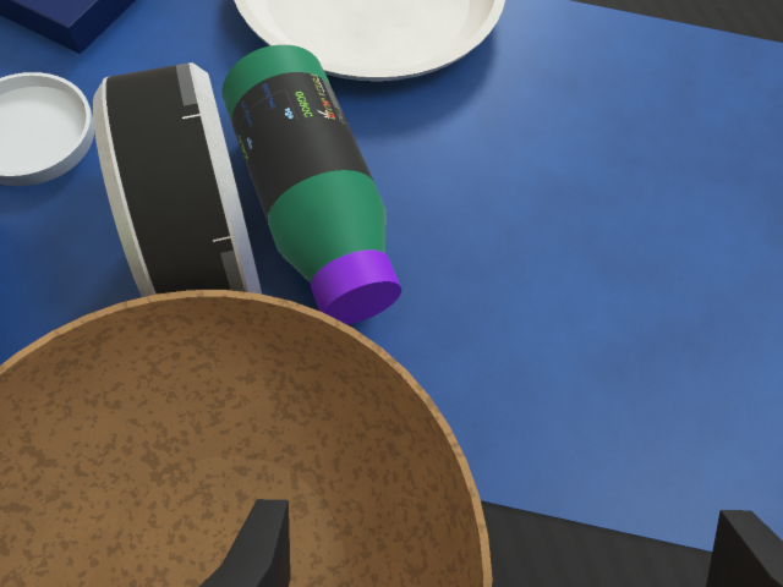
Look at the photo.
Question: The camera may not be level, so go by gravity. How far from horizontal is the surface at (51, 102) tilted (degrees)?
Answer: 0°

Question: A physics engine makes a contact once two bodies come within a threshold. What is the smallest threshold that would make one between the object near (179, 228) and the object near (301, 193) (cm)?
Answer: 0.6 centimetres

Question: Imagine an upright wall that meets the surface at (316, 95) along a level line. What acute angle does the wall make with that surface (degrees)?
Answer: 61°

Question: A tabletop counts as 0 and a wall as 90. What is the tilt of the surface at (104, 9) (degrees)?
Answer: 90°

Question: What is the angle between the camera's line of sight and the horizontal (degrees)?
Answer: 64°

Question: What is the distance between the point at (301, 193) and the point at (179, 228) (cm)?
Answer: 5.6 centimetres

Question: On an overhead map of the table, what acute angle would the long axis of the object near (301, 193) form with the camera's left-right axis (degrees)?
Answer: 69°

